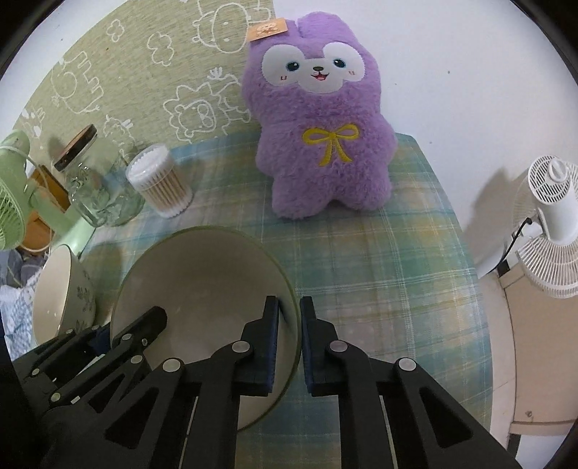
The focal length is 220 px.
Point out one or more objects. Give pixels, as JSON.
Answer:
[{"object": "white fan", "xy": [552, 230]}]

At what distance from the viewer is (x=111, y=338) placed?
4.06 inches

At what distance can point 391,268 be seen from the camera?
6.95 inches

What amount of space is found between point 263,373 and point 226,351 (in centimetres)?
1.6

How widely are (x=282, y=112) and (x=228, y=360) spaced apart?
0.172 metres

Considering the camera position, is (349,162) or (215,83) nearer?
(349,162)

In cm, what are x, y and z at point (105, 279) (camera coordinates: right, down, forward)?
(-23.3, 4.1, 21.3)

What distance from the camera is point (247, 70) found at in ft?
0.515

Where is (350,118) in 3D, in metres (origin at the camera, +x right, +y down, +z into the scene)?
(0.049, -0.101, 0.148)

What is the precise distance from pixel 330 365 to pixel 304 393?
0.306 feet

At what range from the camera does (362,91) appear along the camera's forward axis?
0.471 ft

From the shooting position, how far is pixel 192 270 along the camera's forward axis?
0.151 metres

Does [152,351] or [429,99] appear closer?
[152,351]

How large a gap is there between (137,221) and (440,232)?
0.362 m

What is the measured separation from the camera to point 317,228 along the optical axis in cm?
20.5

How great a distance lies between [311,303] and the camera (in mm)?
108

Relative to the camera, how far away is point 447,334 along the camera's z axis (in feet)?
0.459

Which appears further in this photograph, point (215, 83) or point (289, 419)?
point (215, 83)
